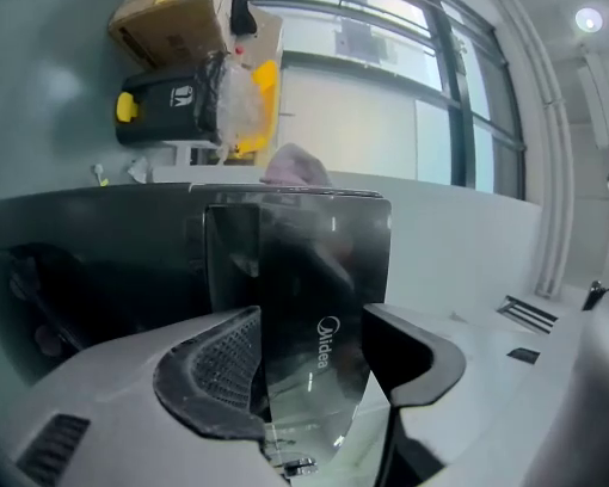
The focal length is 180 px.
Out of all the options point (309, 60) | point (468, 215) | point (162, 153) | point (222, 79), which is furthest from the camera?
point (468, 215)

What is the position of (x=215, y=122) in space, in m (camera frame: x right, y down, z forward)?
(-0.310, -0.403, 0.497)

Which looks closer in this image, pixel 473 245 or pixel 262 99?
pixel 262 99

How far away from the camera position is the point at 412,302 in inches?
51.21

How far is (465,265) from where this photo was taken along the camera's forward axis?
1312 mm

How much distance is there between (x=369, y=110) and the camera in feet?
3.93

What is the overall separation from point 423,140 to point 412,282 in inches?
50.58

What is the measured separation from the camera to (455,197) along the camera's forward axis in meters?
1.12

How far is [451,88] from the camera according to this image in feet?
3.81

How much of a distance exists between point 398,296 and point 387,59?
209.0 cm

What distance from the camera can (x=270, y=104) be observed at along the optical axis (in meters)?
0.55

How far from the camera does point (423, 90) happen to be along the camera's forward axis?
1.15m

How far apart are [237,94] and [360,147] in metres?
1.07

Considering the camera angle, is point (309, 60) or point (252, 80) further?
point (309, 60)

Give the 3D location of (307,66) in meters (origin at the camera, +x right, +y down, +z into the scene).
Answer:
(0.016, -1.384, 1.020)

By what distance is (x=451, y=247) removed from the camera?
1.23 metres

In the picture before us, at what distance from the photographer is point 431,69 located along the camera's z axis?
1.12 meters

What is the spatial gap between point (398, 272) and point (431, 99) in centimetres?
170.1

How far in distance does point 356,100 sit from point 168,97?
1.34 m

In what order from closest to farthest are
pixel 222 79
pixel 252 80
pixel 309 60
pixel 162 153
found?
pixel 222 79
pixel 252 80
pixel 162 153
pixel 309 60

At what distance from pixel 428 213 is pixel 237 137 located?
1.27m

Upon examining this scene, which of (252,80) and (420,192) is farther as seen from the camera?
(420,192)

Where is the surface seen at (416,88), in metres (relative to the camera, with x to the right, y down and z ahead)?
(1.050, -1.399, 1.139)
